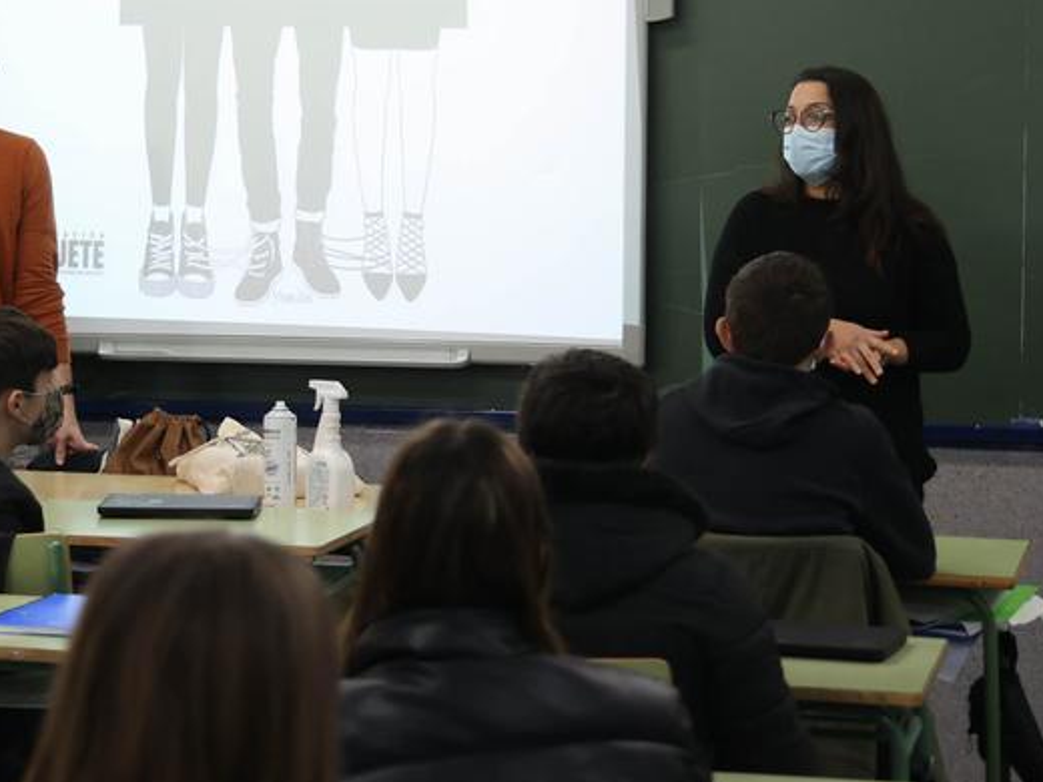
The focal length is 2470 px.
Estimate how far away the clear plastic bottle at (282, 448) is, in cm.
517.6
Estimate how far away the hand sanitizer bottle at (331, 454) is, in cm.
510.5
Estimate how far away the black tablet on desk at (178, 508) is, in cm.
487.1
